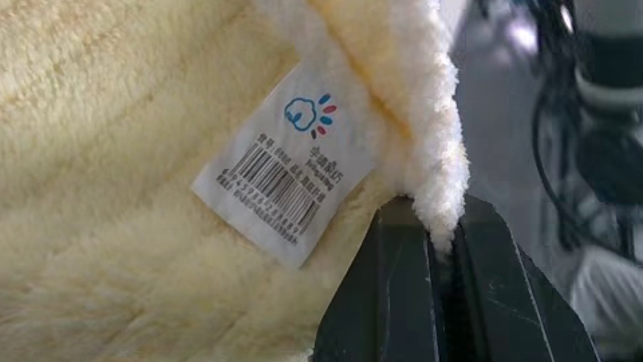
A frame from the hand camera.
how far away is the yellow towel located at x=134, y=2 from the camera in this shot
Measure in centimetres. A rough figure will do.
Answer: 10 centimetres
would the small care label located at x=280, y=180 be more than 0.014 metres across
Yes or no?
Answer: yes
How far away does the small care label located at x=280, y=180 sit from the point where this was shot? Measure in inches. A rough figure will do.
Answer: 4 inches
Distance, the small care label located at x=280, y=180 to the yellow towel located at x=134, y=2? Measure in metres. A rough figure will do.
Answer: 0.04 metres
